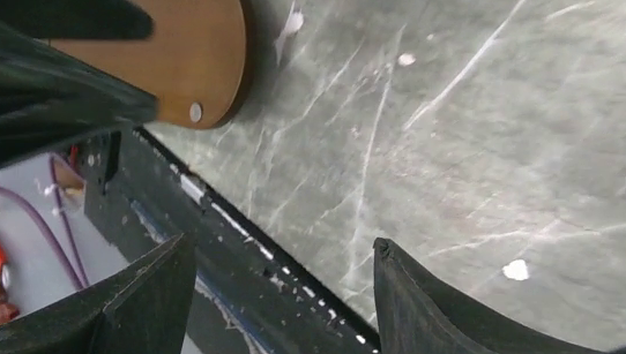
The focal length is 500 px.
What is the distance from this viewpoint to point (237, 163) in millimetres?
336

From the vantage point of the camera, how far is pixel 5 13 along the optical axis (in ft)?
0.728

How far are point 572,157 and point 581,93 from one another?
24mm

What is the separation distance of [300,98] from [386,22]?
0.069 meters

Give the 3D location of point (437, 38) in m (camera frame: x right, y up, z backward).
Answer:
(0.056, 0.062, -0.226)

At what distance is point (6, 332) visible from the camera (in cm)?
7.6

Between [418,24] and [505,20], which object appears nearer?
[505,20]

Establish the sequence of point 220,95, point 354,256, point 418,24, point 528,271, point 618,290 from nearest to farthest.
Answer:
point 618,290, point 528,271, point 418,24, point 354,256, point 220,95

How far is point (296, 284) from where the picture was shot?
30.5 centimetres

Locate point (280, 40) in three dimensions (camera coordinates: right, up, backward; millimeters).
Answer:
(-20, 80, -296)

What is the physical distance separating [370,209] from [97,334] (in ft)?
0.636

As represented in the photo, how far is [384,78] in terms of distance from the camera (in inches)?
9.78

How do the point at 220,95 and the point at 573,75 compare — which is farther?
the point at 220,95

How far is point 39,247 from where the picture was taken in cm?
63.8

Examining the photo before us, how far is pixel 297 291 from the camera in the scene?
0.305 metres

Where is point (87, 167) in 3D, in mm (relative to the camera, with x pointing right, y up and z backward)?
(-221, 9, -485)

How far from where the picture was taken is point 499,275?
0.710 ft

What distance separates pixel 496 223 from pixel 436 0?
0.102 metres

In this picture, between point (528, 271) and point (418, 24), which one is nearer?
point (528, 271)

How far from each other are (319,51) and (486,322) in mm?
215

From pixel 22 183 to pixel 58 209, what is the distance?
0.126 m

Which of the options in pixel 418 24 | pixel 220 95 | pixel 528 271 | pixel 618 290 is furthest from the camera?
pixel 220 95

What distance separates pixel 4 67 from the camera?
0.172m
